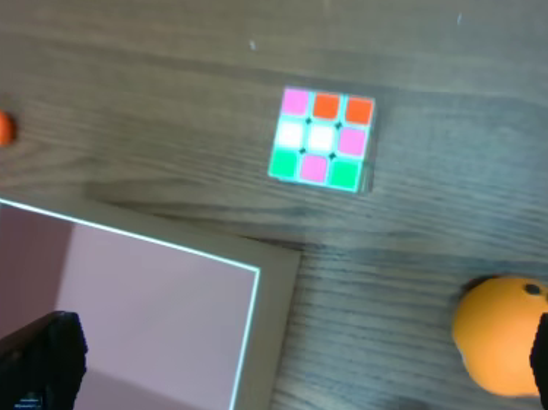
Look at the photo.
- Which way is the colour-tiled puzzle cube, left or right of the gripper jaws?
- Right, that's it.
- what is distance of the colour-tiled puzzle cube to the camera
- Close to 11.1 inches.
